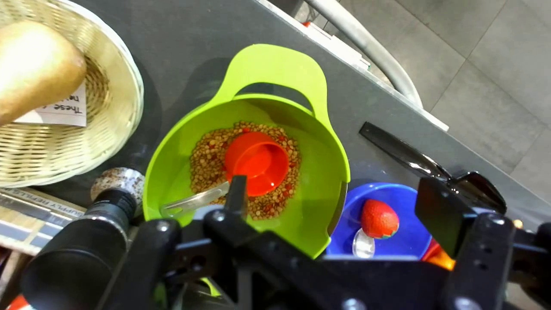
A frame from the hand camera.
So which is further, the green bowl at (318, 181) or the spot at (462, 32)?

Looks like the spot at (462, 32).

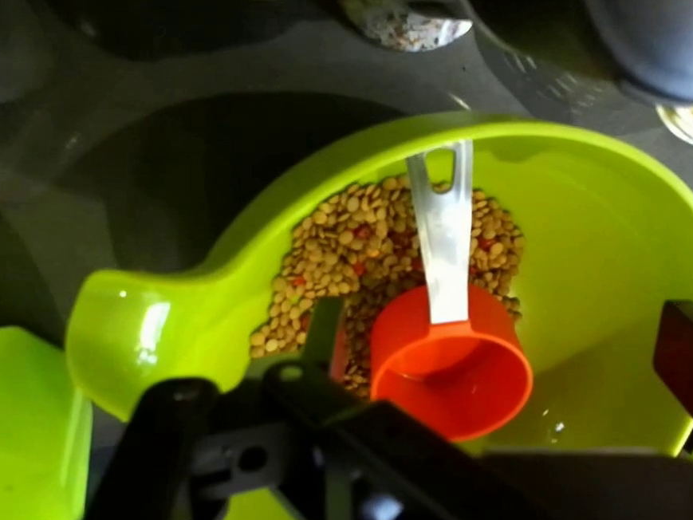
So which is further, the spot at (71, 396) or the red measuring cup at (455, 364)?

Looks like the red measuring cup at (455, 364).

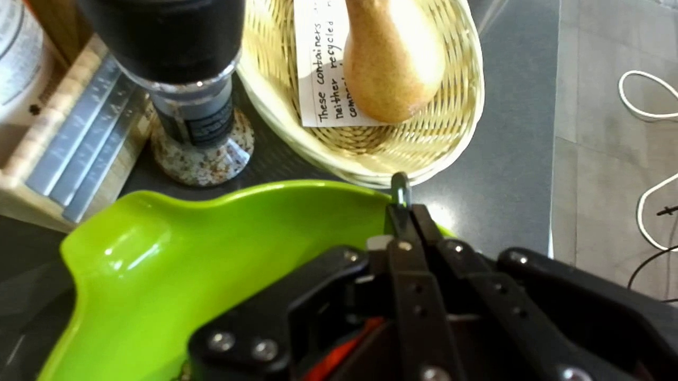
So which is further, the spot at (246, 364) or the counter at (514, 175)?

Looks like the counter at (514, 175).

